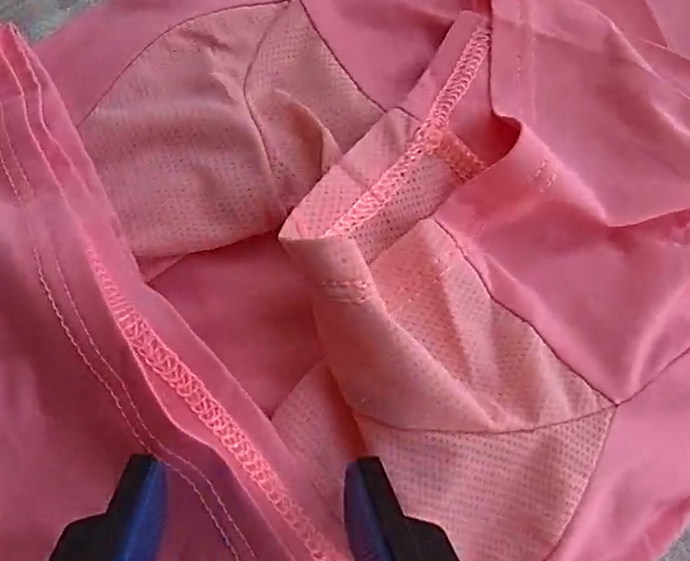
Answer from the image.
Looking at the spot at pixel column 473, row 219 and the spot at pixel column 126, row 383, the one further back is the spot at pixel column 473, row 219.
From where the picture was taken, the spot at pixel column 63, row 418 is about 123 mm away.
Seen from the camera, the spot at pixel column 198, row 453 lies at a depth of 119 mm.
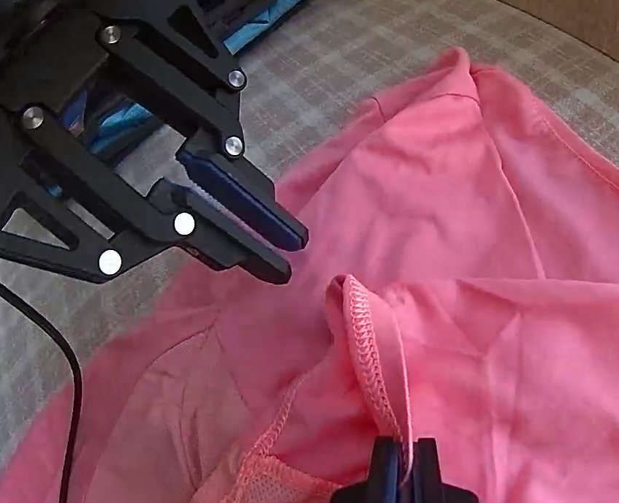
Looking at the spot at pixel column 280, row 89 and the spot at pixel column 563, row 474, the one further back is the spot at pixel column 280, row 89.
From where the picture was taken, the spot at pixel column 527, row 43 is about 204 mm away.
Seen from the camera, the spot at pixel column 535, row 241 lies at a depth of 140 mm.
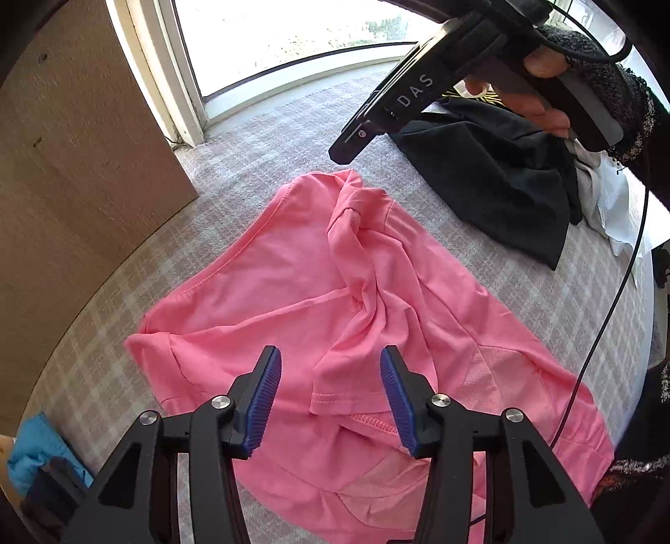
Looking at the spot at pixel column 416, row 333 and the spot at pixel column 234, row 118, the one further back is the spot at pixel column 234, row 118.
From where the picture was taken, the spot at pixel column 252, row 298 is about 175 mm away.
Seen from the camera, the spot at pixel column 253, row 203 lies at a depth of 206 mm.
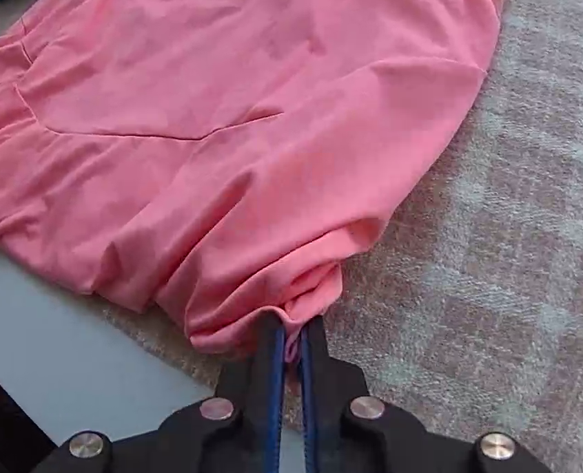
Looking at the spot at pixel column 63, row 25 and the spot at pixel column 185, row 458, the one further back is the spot at pixel column 63, row 25.
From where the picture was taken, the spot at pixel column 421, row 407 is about 134 mm away.
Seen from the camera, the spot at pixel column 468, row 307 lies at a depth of 141 mm.
